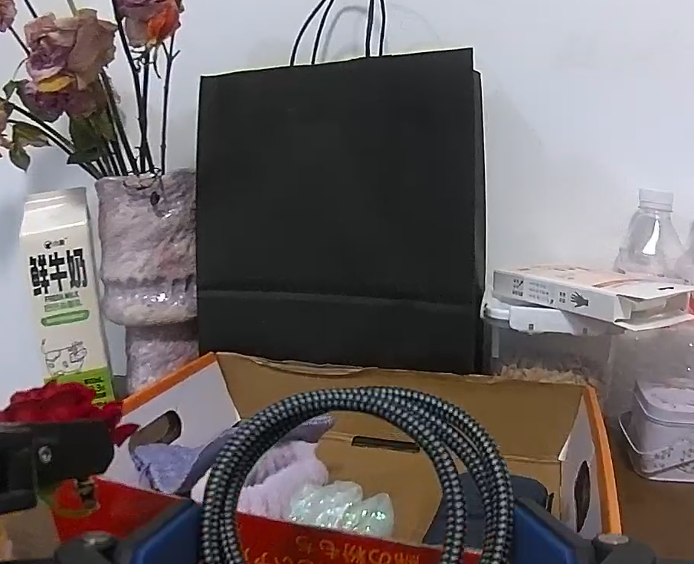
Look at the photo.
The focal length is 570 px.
What depth would a depth sensor at the camera report for point <473, 401>, in inches? Tell me briefly.
17.1 inches from the camera.
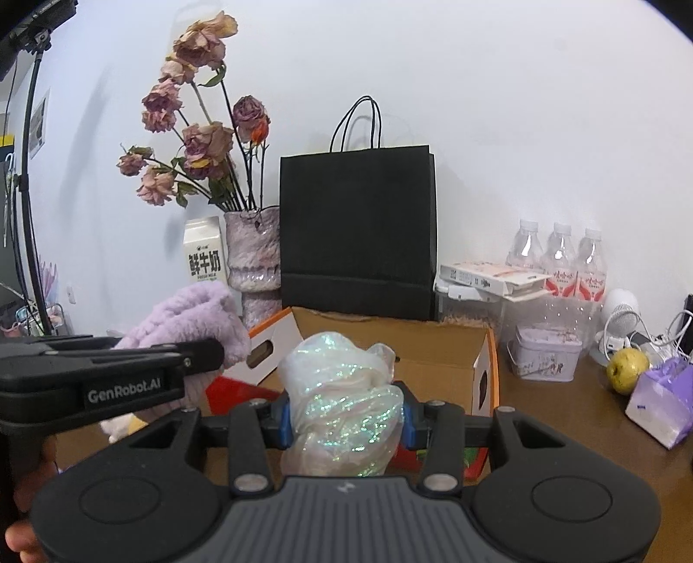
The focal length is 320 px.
What depth would a depth sensor at the camera report for point <107, 152>, in inches? Tell me briefly.
29.9 inches from the camera.
